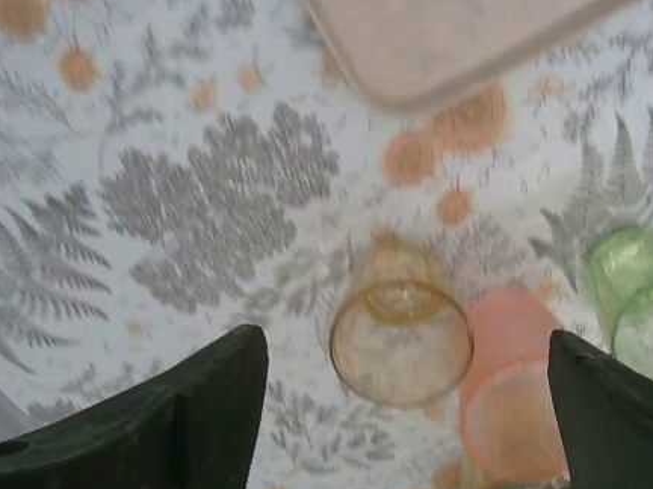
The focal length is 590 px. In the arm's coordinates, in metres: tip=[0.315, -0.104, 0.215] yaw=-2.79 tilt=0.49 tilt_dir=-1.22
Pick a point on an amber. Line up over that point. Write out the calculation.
Amber: pixel (399, 340)
Spot straight below the gripper: (410, 166)
Gap right in the picture ≈ -0.005 m
Gap up in the picture ≈ -0.087 m
Picture right, in the arm's axes = (cos(yaw), sin(yaw)) = (cos(-2.79), sin(-2.79)) = (-0.939, -0.344)
Picture up, in the arm's axes = (-sin(yaw), cos(yaw)) = (0.344, -0.939)
Move = gap right × picture right + gap up × picture up = -0.005 × (-0.939, -0.344) + (-0.087) × (0.344, -0.939) = (-0.025, 0.083) m
Goal = tip + move = (0.315, -0.104) + (-0.025, 0.083) = (0.290, -0.021) m
Length of the move = √((-0.025)² + 0.083²) = 0.087 m
Already lined up (within 0.02 m)? 0.087 ≥ 0.02, so no
